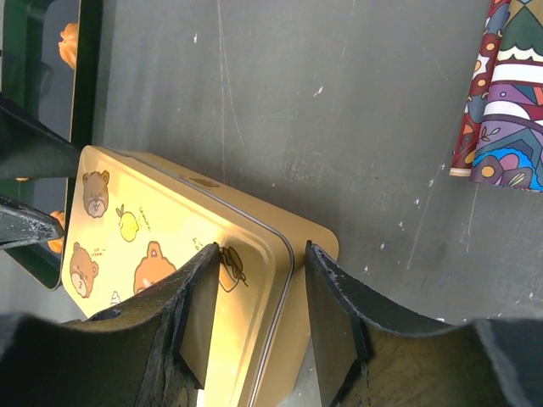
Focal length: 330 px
The depth of the point at (290, 95) is 19.8 cm.
From the viewpoint, the point at (37, 265) is farther than the point at (119, 47) by approximately 8.5 cm.
In this image, the depth of the point at (248, 181) is roughly 21.8 cm.
In this image, the depth of the point at (330, 365) is roughly 8.7 cm.
The point at (92, 252) and the point at (330, 365) sit about 19.6 cm from each other.
The camera sees the point at (62, 244) at a depth of 34.5 cm.
